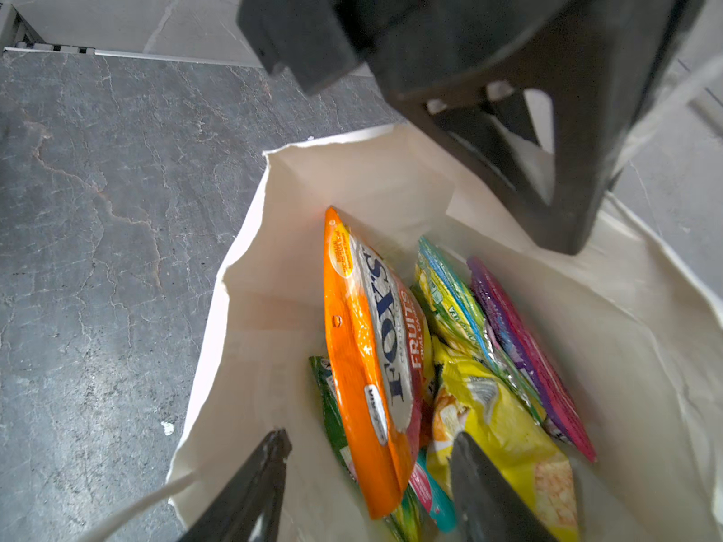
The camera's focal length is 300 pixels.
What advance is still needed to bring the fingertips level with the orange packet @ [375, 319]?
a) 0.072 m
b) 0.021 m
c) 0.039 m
c
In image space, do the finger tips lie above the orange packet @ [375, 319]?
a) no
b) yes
a
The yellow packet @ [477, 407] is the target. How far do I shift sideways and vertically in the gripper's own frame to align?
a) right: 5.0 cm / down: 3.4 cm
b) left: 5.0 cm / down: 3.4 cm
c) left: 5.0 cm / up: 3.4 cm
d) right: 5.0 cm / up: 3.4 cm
a
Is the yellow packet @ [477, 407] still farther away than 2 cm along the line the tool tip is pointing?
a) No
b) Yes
b
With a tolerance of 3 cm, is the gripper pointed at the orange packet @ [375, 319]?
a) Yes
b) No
a
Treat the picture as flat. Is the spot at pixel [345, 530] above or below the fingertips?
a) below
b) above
a
